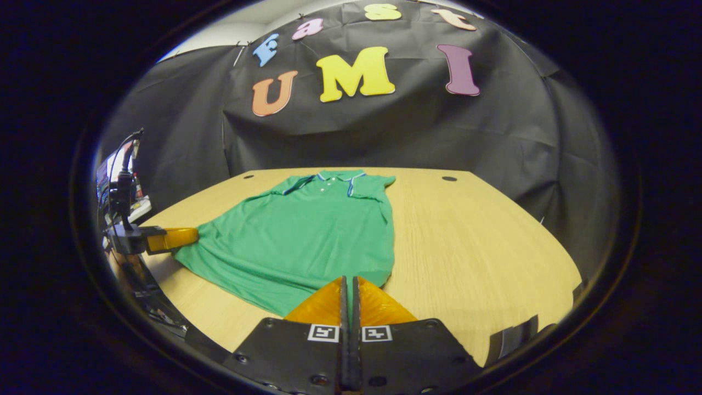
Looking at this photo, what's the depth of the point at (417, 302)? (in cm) Around 15.2cm.
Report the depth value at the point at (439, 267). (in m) I'd say 0.195m.
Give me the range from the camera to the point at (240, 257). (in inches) 9.0in or so.
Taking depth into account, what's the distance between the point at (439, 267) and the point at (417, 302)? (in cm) About 6.7cm apart.
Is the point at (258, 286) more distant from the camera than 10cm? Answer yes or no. Yes
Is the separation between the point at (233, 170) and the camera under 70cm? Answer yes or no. No
